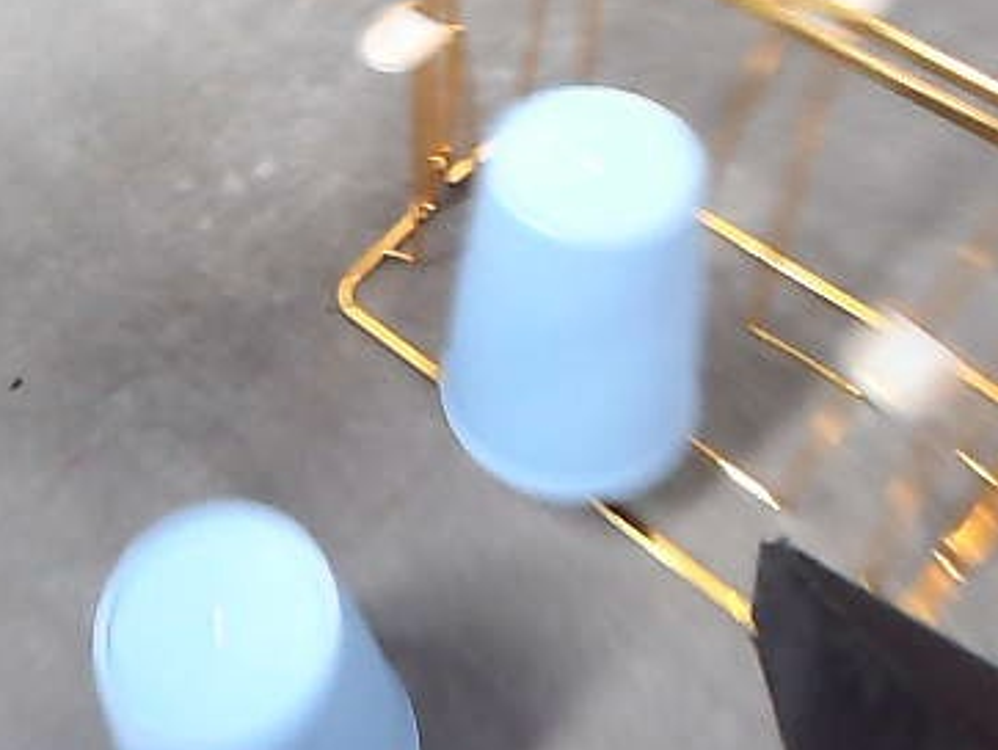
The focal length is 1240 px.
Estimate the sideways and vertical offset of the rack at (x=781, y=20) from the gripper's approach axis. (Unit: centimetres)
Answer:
right by 10.7 cm, up by 2.1 cm
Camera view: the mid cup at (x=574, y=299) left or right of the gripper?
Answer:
right
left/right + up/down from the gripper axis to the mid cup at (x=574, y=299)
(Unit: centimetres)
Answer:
right by 5.5 cm, down by 4.7 cm
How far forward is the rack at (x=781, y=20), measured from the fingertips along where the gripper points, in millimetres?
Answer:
218 mm
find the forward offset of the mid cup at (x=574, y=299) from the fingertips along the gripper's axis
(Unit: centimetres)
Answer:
19.7 cm
